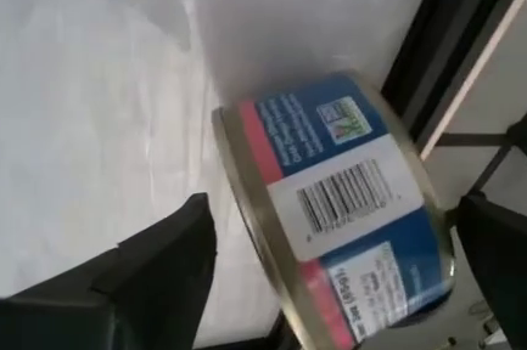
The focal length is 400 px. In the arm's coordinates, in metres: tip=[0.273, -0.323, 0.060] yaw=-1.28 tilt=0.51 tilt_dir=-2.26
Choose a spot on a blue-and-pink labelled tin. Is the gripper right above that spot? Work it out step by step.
Blue-and-pink labelled tin: pixel (328, 212)
Spot straight below the gripper: (345, 213)
Error right in the picture ≈ -0.007 m
Error up in the picture ≈ 0.011 m
Picture right, in the arm's axes = (cos(yaw), sin(yaw)) = (cos(-1.28), sin(-1.28)) = (0.287, -0.958)
Picture up, in the arm's axes = (-sin(yaw), cos(yaw)) = (0.958, 0.287)
Move = error right × picture right + error up × picture up = -0.007 × (0.287, -0.958) + 0.011 × (0.958, 0.287) = (0.009, 0.010) m
Target = tip + move = (0.273, -0.323) + (0.009, 0.010) = (0.282, -0.313) m
Distance to move = √(0.009² + 0.010²) = 0.013 m
Lined up (within 0.02 m)? 0.013 < 0.02, so yes
